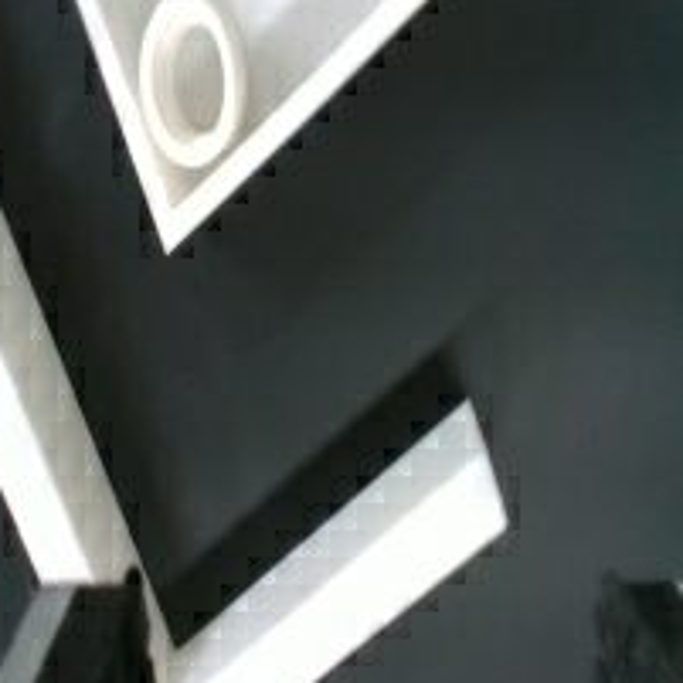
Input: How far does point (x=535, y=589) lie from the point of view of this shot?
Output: From the lens, point (x=535, y=589) is about 24.9 cm away.
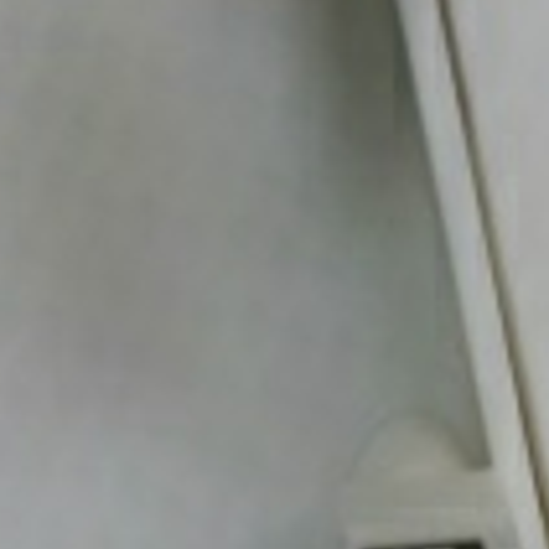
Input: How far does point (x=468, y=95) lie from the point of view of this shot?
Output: From the lens, point (x=468, y=95) is about 14.4 cm away.
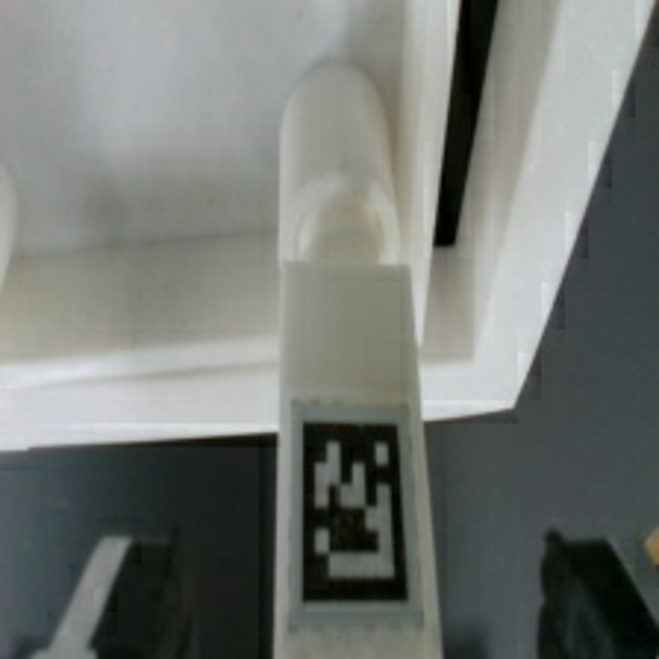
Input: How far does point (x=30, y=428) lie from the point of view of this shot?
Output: From the lens, point (x=30, y=428) is about 15.6 cm away.
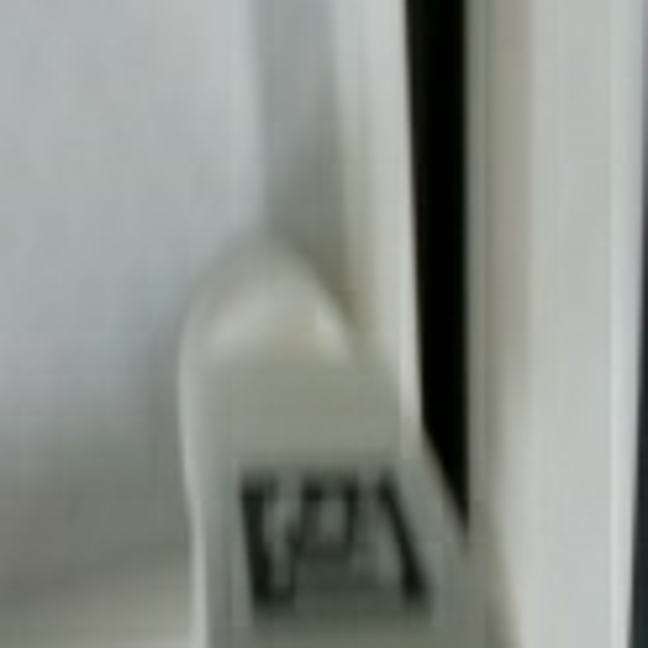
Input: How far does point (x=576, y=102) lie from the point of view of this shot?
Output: From the lens, point (x=576, y=102) is about 14.8 cm away.
